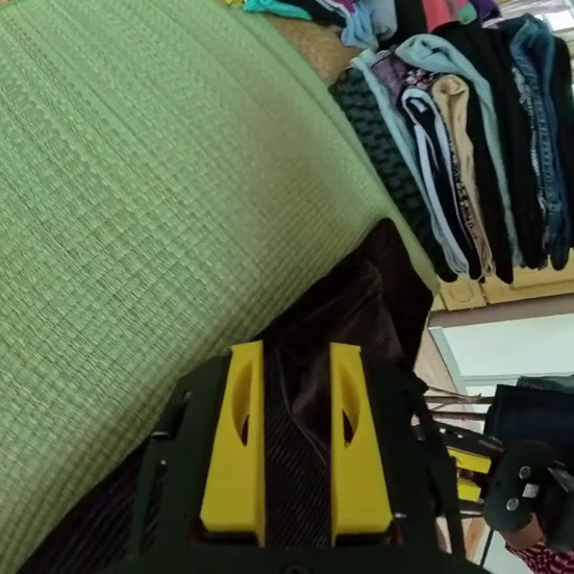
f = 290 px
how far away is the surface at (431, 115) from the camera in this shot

33.4 centimetres

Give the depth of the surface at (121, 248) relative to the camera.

18.3 centimetres

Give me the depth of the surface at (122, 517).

12.0 centimetres

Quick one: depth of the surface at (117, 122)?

20.0 centimetres

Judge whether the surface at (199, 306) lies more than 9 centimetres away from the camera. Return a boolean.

True

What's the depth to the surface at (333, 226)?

32.8 centimetres

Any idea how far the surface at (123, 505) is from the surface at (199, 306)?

14.2 centimetres

